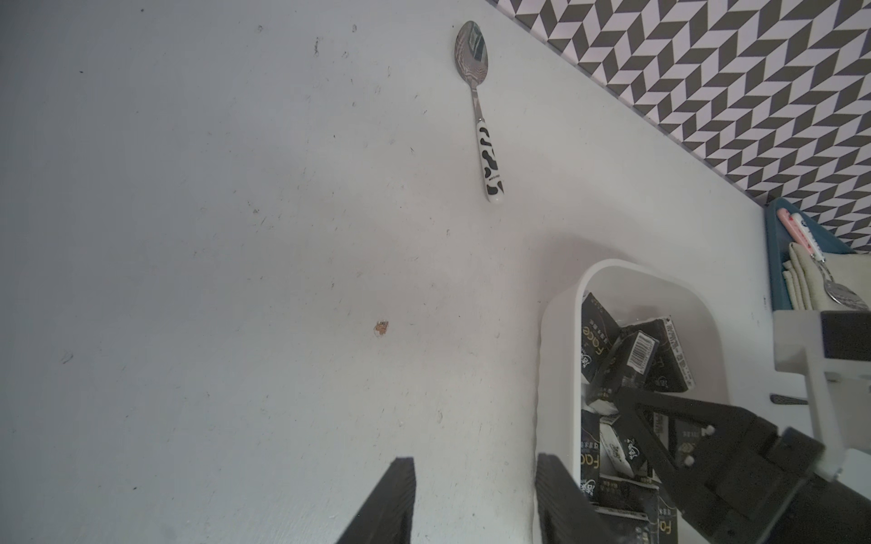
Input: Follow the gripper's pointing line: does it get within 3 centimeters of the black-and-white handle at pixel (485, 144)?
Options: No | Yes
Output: No
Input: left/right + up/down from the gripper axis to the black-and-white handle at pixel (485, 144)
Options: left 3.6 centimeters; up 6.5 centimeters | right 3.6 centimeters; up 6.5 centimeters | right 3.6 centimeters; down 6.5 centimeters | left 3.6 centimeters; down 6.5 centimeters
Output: right 3.6 centimeters; up 6.5 centimeters
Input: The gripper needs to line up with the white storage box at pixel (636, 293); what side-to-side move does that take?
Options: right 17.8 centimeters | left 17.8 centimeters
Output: right 17.8 centimeters
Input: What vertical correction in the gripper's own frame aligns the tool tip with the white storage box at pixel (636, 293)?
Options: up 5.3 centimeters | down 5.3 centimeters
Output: down 5.3 centimeters
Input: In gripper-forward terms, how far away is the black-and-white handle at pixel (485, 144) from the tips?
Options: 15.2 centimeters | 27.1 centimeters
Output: 27.1 centimeters
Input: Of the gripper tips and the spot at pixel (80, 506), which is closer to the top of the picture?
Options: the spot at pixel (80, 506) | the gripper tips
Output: the gripper tips
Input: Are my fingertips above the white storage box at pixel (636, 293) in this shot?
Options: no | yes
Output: no
